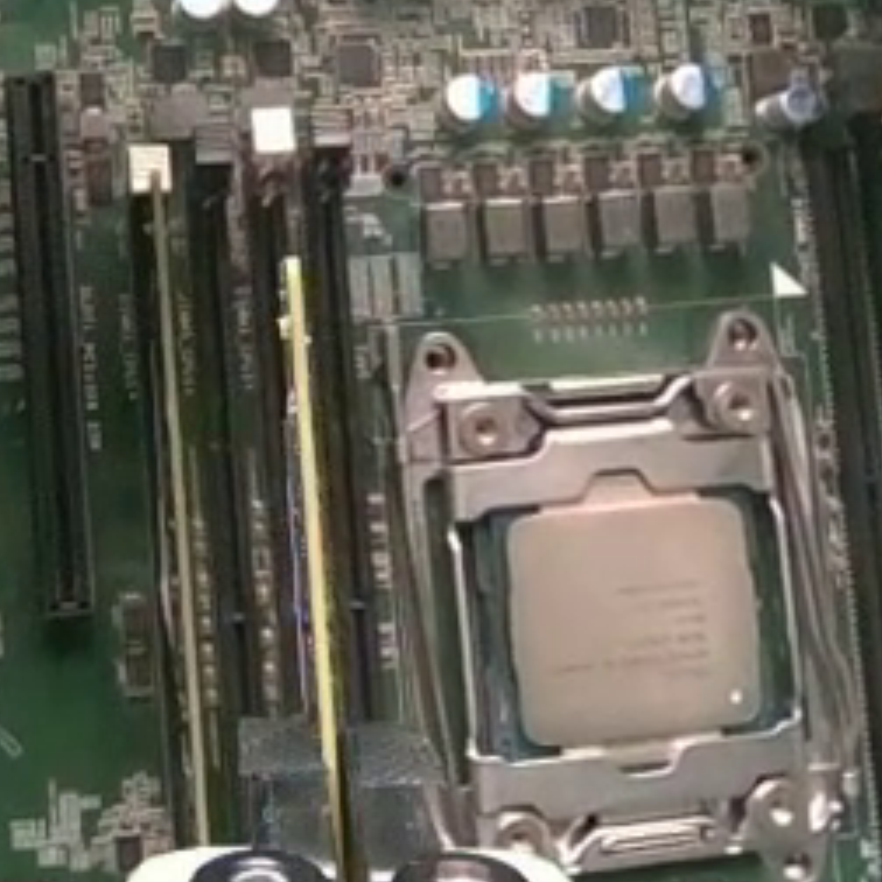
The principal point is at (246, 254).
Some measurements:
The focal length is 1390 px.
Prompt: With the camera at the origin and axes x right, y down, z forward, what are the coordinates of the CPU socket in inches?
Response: 2.5, 2.4, 9.3

